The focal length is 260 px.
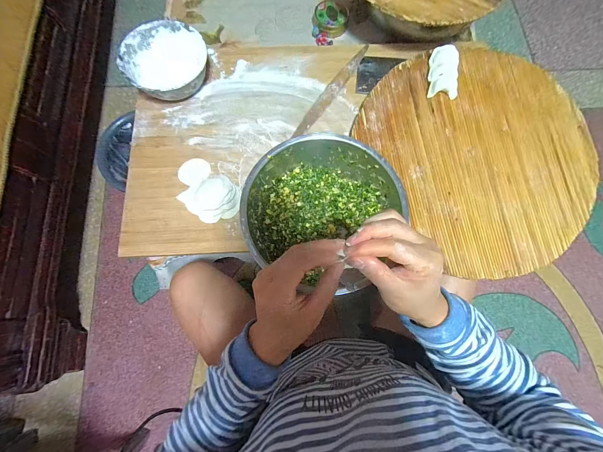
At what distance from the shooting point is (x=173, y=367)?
87.5 cm

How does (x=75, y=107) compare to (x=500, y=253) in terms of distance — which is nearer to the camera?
(x=500, y=253)

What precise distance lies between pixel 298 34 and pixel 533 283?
1130mm

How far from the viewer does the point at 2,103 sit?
68.7cm

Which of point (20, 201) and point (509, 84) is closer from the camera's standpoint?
point (509, 84)

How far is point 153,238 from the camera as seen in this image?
47.0 centimetres

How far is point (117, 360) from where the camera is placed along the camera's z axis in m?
0.87

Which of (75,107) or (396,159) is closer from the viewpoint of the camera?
(396,159)

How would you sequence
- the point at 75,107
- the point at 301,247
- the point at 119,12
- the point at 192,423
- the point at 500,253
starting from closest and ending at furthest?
1. the point at 301,247
2. the point at 192,423
3. the point at 500,253
4. the point at 75,107
5. the point at 119,12

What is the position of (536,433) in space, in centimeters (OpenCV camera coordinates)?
(21.5, 19.0, 24.1)

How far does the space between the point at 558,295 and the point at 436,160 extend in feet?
2.91

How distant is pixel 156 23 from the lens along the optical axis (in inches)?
20.53

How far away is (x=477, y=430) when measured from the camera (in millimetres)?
217

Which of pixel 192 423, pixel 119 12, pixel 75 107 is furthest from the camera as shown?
pixel 119 12

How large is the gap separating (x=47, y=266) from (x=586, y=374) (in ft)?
5.71

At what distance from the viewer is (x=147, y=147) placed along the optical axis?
51.5cm

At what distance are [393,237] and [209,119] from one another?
45.6cm

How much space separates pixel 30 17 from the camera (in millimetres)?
767

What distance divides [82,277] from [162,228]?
701 mm

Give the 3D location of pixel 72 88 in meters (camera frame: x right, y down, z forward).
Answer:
(-0.791, -0.474, 0.918)

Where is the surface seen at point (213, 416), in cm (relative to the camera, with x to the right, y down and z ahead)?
(-9.2, 20.0, 27.7)

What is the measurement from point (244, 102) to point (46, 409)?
110.3 cm

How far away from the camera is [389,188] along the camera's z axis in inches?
16.70
